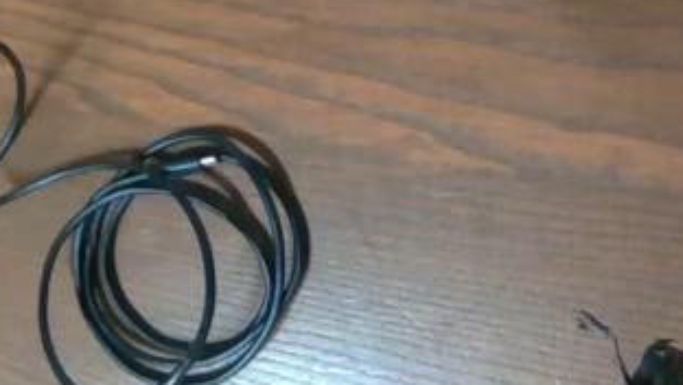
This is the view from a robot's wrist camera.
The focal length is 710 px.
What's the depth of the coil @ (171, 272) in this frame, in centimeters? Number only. 33.0
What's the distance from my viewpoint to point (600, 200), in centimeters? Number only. 28.8
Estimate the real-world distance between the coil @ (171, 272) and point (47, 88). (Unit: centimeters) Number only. 11.7
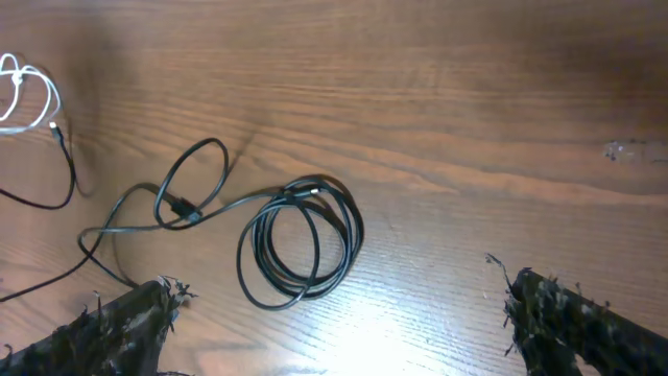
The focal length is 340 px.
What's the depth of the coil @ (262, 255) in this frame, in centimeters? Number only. 35.1
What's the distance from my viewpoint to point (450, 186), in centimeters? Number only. 28.8
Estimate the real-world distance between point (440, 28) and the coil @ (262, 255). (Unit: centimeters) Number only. 27.5
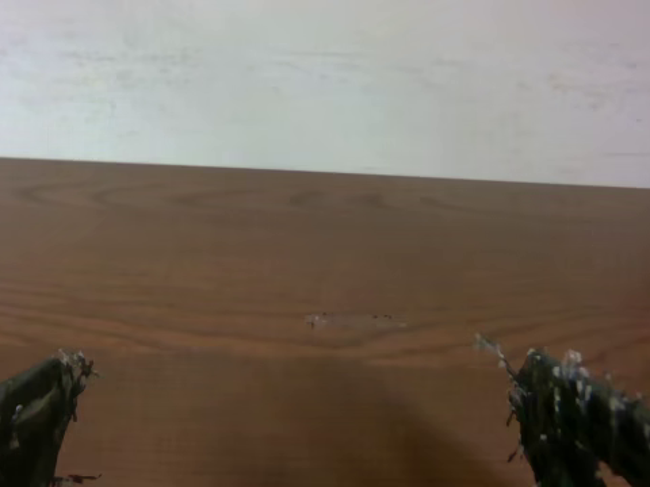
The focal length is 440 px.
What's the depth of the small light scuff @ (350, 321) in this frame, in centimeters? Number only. 36.2
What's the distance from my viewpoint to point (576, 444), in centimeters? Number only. 8.3
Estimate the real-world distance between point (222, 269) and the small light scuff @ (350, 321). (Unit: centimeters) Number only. 12.9
